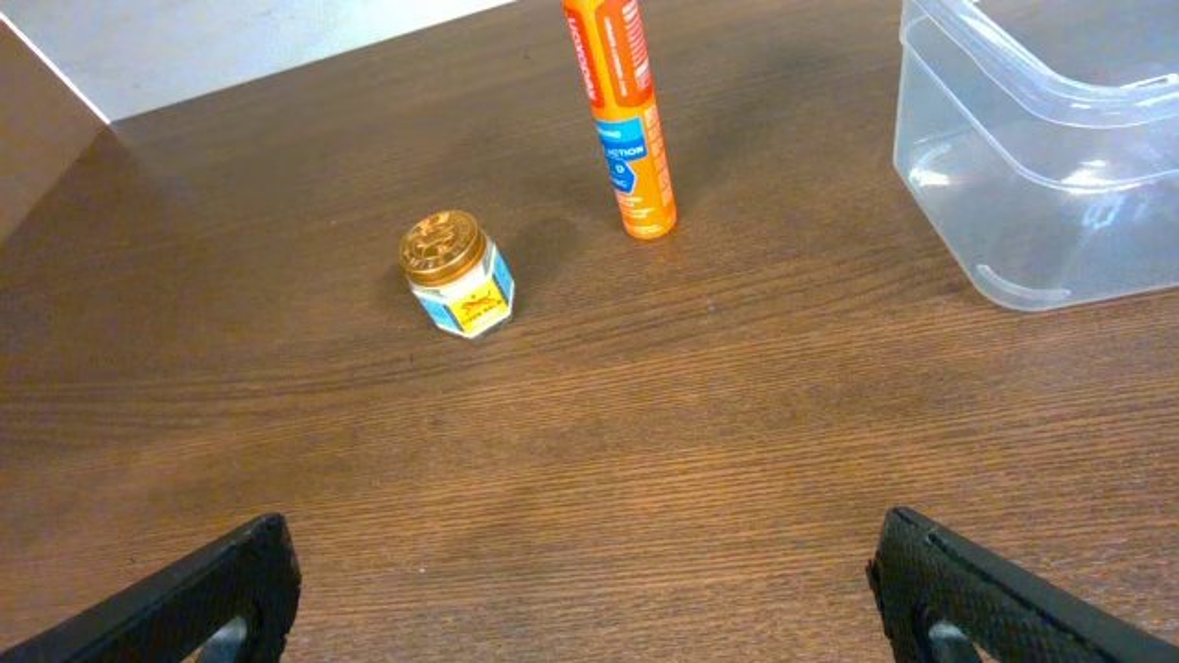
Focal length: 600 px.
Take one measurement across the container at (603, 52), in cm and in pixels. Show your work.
Actual size ~ 2.7 cm
Edges: (596, 122), (657, 109)
Size in the image = sqrt((657 - 596)**2 + (122 - 109)**2) = 62 px
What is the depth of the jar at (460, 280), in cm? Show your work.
Actual size ~ 5.9 cm
Edges: (426, 218), (488, 330)
Size in the image = sqrt((488 - 426)**2 + (330 - 218)**2) = 128 px
Distance = focal length * actual size / size in the image = 600 * 5.9 / 128 = 27.7 cm
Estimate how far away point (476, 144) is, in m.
0.406
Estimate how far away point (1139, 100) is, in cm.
15.2
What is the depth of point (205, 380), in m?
0.327
